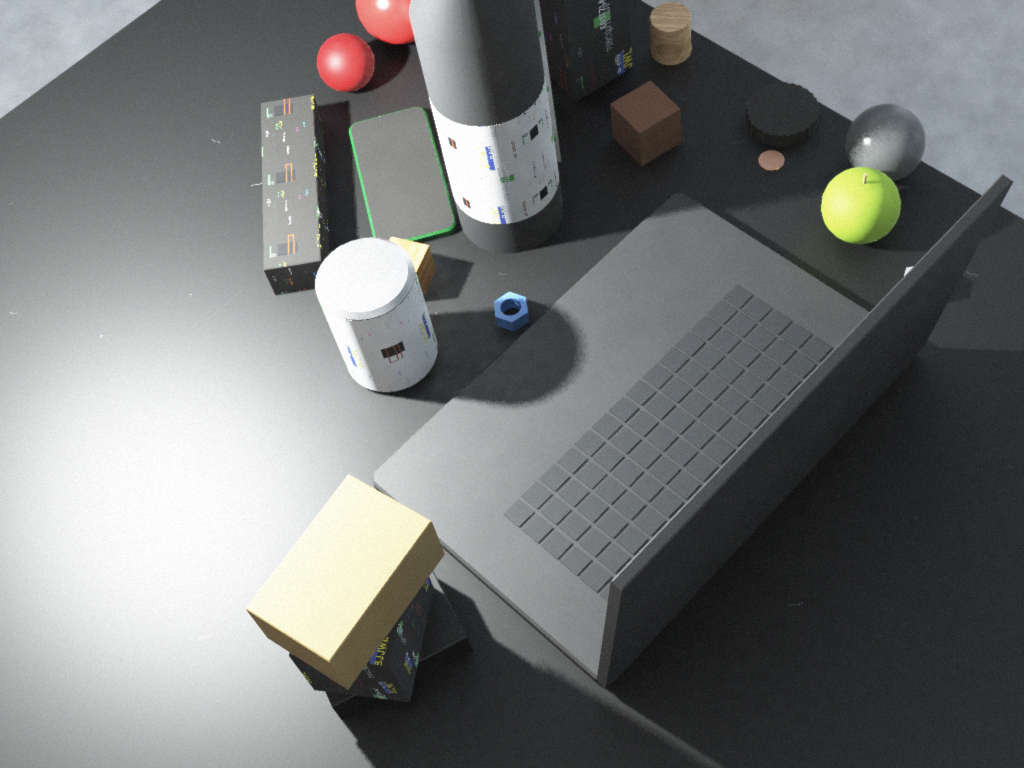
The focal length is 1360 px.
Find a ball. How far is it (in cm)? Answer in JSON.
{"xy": [886, 140], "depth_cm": 106.9}
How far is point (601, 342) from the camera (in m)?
1.056
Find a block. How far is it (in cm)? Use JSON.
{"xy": [646, 123], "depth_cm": 112.7}
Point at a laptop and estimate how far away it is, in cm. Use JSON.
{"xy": [658, 422], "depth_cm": 101.3}
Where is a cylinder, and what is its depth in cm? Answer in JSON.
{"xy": [670, 33], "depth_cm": 118.1}
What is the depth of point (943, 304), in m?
0.951
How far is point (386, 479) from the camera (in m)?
1.016
